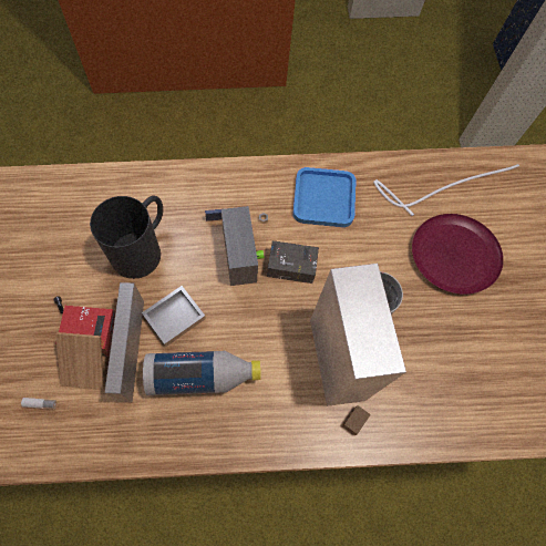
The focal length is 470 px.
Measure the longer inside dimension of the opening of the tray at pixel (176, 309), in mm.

69 mm.

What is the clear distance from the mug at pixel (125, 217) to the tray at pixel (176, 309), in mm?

59 mm.

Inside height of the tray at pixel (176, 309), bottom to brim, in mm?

12 mm.

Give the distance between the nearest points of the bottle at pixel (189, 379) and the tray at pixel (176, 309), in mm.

22 mm.

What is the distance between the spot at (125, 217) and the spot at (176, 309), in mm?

177 mm.

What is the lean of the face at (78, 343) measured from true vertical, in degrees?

47°.

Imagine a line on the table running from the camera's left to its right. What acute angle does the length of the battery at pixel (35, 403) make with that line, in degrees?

3°.

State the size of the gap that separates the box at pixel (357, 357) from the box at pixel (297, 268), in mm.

65 mm.

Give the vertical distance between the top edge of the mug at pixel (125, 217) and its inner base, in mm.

111 mm.

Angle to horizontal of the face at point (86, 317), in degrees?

0°.

